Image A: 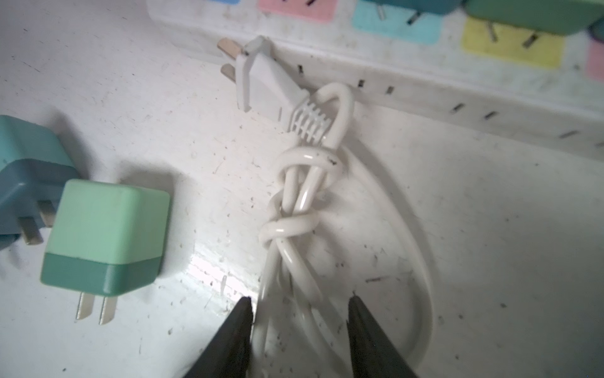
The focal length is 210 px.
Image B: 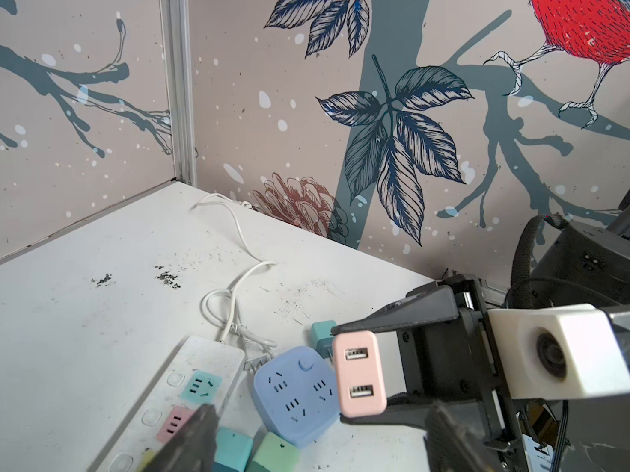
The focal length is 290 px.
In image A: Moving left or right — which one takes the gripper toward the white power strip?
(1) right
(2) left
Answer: (1)
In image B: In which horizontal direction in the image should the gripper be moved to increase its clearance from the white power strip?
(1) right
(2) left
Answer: (1)
